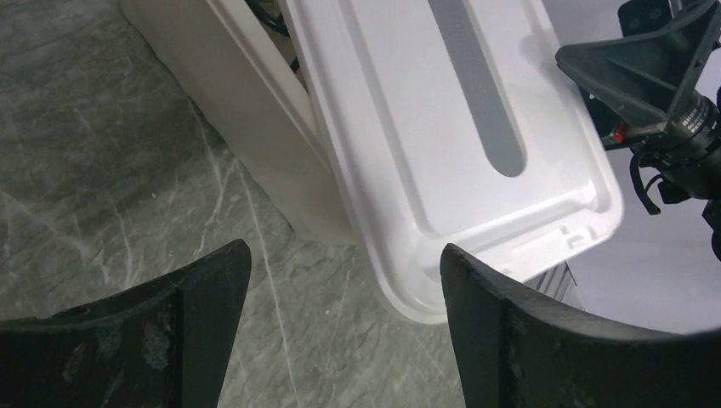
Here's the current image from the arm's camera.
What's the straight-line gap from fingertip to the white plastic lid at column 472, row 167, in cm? 9.5cm
